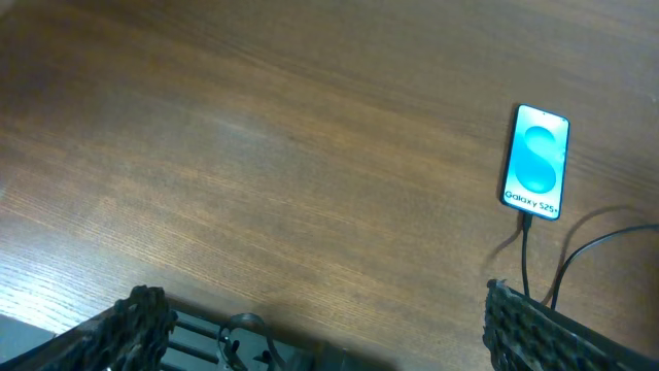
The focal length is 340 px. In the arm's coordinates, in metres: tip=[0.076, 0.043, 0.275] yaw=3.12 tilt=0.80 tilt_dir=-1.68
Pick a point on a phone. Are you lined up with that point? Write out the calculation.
Phone: pixel (533, 175)
Where the gripper would land if it went straight down: (304, 304)
Offset right in the picture ≈ 0.295 m
Offset up in the picture ≈ 0.159 m
Picture right, in the arm's axes = (cos(yaw), sin(yaw)) = (cos(3.12), sin(3.12)) = (-1.000, 0.022)
Picture up, in the arm's axes = (-sin(yaw), cos(yaw)) = (-0.022, -1.000)
Move = offset right × picture right + offset up × picture up = 0.295 × (-1.000, 0.022) + 0.159 × (-0.022, -1.000) = (-0.298, -0.153) m
New position = tip + move = (0.076, 0.043) + (-0.298, -0.153) = (-0.222, -0.110) m
Distance to move = √((-0.298)² + (-0.153)²) = 0.335 m
Lined up (within 0.02 m)? 0.335 ≥ 0.02, so no
